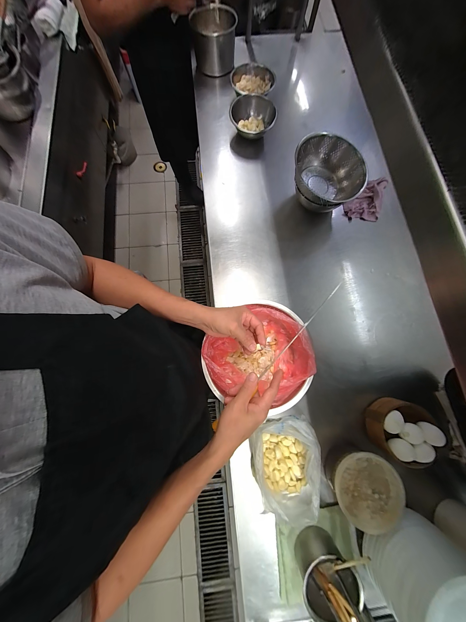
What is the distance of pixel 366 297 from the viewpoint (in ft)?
2.056

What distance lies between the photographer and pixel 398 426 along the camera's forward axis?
475 mm

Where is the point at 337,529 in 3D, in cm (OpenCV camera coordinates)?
(25.5, 53.2, 47.7)

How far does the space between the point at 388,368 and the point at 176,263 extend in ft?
4.717

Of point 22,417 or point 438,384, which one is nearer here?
point 22,417

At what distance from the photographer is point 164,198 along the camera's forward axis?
66.61 inches

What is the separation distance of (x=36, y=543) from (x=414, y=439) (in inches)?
26.94

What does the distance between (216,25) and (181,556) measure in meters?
2.584

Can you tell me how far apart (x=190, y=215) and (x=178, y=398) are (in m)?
1.651

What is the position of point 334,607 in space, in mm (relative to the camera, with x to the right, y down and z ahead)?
(204, 597, 396)

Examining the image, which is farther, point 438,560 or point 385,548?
point 385,548

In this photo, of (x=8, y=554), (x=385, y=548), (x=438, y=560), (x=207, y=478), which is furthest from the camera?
(x=385, y=548)

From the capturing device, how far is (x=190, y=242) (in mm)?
1597

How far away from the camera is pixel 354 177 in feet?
1.961

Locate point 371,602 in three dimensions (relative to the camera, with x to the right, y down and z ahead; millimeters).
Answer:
(330, 694, 466)

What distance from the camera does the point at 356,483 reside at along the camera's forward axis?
1.451 ft

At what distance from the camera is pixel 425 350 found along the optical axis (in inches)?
23.32

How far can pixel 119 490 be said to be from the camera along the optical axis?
202 millimetres

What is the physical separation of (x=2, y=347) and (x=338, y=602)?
28.71 inches

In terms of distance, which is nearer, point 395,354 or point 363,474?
point 363,474

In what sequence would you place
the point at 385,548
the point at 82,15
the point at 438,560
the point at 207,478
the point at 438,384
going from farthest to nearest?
the point at 82,15 → the point at 438,384 → the point at 385,548 → the point at 438,560 → the point at 207,478

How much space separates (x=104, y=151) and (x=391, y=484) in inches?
87.15

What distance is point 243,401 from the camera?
0.330 m
